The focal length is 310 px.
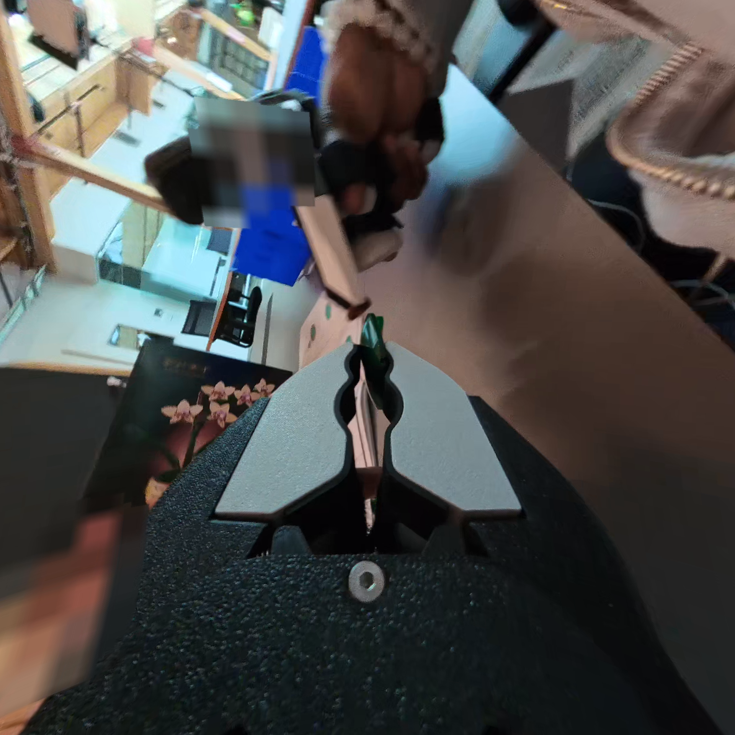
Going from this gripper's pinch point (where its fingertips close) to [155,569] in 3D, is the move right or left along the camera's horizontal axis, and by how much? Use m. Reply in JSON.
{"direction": "left", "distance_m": 0.038}

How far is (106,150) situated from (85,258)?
1782 millimetres

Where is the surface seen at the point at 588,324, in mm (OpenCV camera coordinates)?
(88, -17, 123)

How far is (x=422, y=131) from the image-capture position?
0.204 meters

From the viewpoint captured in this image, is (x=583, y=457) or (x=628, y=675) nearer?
(x=628, y=675)

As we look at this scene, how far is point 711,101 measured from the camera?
0.089 m

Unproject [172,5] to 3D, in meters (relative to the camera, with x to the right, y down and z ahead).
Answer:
(-2.862, -5.315, 4.533)

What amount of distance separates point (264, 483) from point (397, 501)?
0.101 ft

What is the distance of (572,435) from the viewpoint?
0.119 m

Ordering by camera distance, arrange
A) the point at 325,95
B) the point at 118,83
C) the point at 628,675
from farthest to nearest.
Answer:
the point at 118,83, the point at 325,95, the point at 628,675

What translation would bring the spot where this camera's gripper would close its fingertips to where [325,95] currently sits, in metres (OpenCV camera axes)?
(-0.024, -0.146, 0.031)

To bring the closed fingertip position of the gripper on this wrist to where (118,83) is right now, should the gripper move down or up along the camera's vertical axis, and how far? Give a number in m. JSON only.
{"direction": "up", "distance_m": 4.513}

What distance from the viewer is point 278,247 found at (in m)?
0.463

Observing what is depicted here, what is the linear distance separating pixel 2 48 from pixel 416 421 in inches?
197.10

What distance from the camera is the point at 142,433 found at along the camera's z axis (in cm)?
32.5

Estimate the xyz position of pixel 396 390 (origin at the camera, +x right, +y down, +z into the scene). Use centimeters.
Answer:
(0.9, 0.7, 9.8)

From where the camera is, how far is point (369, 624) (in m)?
0.045

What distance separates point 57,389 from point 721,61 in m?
0.643

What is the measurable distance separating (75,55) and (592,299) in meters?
2.465

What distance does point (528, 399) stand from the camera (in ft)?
0.451

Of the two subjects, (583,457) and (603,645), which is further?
(583,457)

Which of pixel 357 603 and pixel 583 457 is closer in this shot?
pixel 357 603

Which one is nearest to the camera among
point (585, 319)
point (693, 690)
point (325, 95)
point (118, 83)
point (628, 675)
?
point (628, 675)

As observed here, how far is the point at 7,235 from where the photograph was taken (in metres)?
3.930

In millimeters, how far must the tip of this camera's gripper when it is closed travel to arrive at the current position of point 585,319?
91

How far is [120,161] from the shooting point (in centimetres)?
480.8

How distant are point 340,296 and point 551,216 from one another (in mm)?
109
